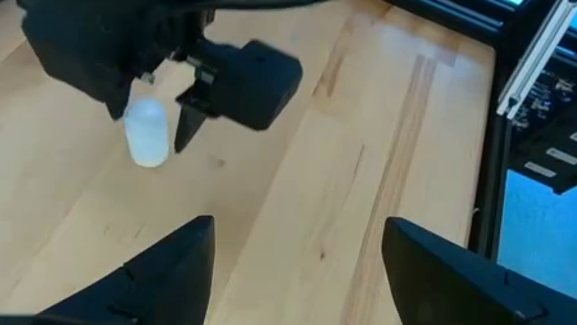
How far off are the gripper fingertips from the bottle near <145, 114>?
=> 242 millimeters
